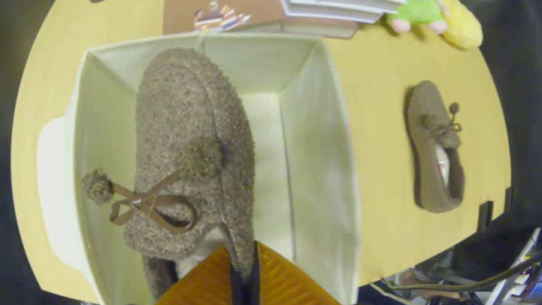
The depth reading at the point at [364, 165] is 351 millimeters.
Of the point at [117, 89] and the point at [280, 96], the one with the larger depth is the point at [280, 96].
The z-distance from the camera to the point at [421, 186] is 340 millimeters.
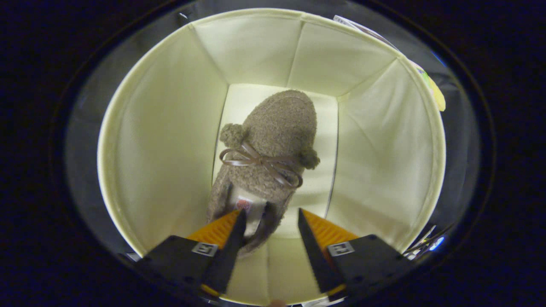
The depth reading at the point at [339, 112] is 204 millimeters.
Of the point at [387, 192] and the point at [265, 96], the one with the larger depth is the point at [265, 96].
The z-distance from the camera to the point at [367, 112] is 136 millimeters.
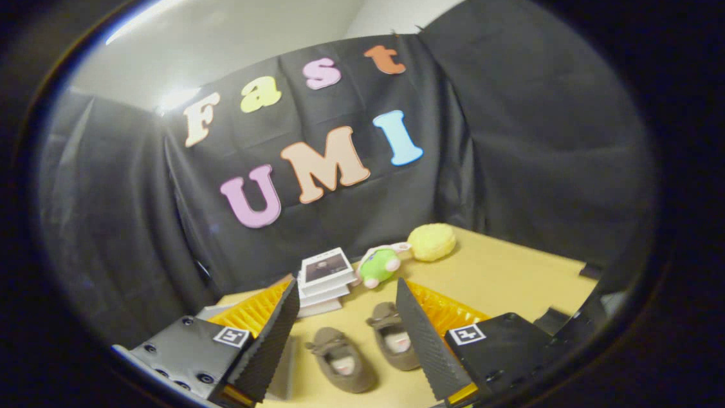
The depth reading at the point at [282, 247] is 1005 millimeters.
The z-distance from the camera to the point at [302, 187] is 993 millimeters.
